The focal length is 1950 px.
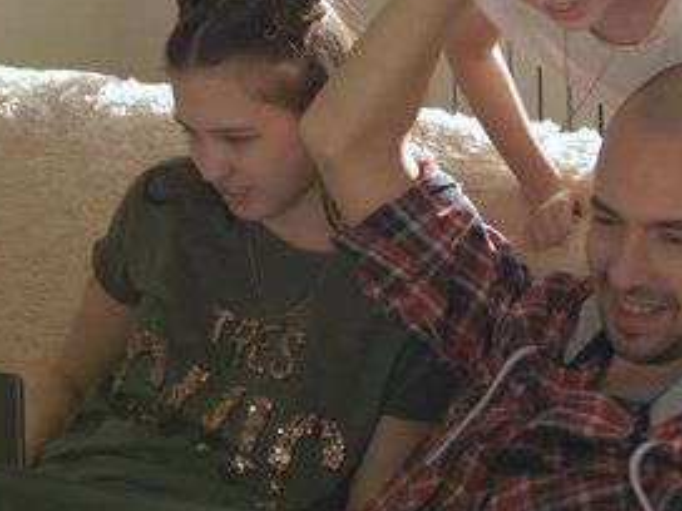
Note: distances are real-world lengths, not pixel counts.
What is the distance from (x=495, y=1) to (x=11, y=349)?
77 centimetres

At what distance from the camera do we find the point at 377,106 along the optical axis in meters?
1.85

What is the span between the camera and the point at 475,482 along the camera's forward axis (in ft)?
5.64

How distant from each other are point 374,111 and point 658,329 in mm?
389

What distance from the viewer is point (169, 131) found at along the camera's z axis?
2.40 meters

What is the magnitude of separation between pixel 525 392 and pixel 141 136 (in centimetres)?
83

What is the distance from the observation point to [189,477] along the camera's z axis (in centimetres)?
190

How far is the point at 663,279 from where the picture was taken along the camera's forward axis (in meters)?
1.59

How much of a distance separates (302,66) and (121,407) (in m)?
0.40

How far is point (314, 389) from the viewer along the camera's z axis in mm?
1878

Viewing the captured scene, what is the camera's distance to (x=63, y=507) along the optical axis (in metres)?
1.19

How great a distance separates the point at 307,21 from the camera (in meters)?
1.94

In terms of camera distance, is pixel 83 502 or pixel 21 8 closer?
pixel 83 502

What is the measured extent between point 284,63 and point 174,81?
11cm

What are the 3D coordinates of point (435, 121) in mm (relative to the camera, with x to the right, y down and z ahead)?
(110, -157, 2274)

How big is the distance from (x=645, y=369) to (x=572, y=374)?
0.24ft

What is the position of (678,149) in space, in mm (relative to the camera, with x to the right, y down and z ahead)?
(276, -87, 1584)

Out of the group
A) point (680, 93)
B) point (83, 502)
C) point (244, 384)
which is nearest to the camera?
point (83, 502)

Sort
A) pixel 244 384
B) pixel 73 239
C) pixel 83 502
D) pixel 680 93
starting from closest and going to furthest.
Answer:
pixel 83 502
pixel 680 93
pixel 244 384
pixel 73 239

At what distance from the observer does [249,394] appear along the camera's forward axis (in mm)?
1917

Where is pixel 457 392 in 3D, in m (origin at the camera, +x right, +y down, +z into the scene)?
(0.11, 0.13, 1.85)

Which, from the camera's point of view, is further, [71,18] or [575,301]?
[71,18]

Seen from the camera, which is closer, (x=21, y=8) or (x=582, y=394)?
(x=582, y=394)
